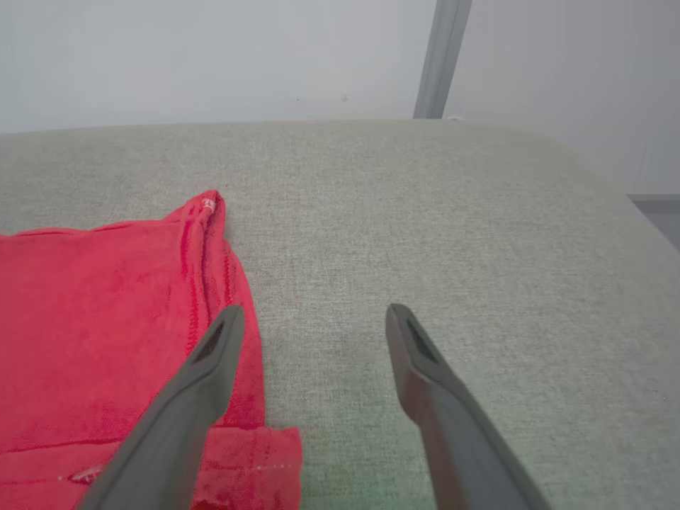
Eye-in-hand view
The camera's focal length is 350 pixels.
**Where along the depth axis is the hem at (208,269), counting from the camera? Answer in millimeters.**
180 millimeters

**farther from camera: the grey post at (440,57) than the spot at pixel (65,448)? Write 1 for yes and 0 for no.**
1

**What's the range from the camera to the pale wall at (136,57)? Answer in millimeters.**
414 millimeters

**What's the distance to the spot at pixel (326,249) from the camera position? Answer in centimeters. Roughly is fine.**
21 centimeters

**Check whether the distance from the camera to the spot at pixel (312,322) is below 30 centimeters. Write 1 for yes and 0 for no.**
1

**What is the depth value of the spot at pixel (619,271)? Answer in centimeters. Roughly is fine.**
22 centimeters

